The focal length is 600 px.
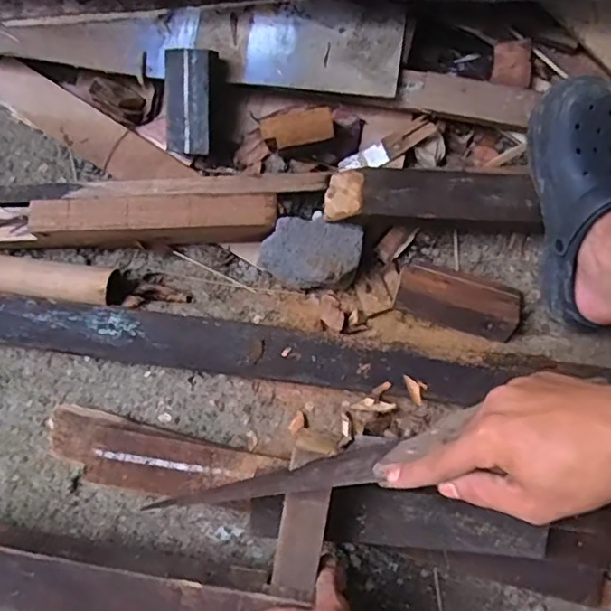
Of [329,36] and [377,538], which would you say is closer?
[377,538]

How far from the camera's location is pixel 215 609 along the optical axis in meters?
0.51

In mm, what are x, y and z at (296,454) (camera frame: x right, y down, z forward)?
(-7, 126, 507)

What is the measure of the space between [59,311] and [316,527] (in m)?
0.38

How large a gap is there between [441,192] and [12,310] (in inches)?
19.88

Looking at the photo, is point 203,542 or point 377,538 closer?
point 377,538

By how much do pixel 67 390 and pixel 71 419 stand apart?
2.21 inches

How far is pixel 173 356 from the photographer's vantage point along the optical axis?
2.196 ft

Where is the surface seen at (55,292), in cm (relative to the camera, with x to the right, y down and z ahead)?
(-29.1, -1.5, 69.5)

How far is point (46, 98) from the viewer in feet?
2.46

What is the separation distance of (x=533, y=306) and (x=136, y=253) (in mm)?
492

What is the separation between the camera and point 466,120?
722 millimetres

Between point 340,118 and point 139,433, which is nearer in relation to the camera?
point 139,433

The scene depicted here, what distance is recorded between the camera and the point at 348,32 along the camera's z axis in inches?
27.80

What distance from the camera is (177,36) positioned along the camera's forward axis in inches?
28.12

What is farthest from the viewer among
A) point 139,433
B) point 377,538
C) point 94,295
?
point 94,295

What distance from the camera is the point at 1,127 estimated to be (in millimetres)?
765

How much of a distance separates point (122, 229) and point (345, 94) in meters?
0.30

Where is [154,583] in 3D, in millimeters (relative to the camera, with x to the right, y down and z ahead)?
(-129, 237, 509)

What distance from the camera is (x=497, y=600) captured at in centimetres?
67.9

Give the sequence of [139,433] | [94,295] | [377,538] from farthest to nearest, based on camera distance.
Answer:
[94,295]
[139,433]
[377,538]

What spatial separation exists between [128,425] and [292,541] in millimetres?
240

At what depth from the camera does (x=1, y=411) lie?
2.297ft
